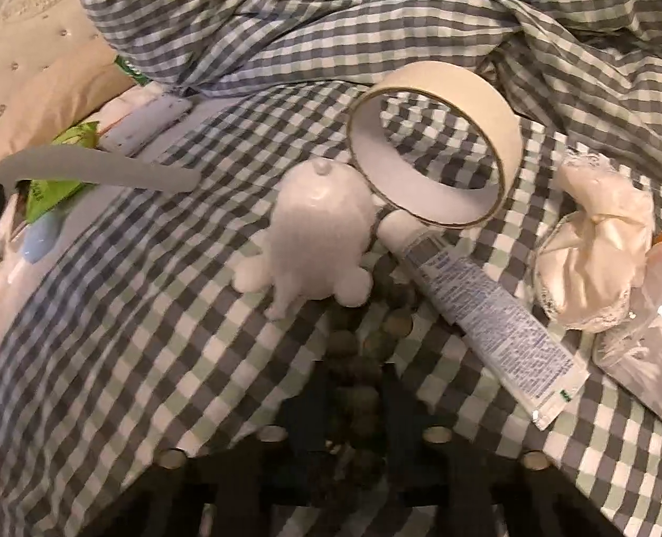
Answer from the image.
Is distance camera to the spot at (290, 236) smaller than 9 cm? No.
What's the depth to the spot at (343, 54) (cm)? 22.9 cm.
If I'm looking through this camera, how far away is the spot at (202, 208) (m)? 0.194 m.
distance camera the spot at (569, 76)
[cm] 14.9 cm.
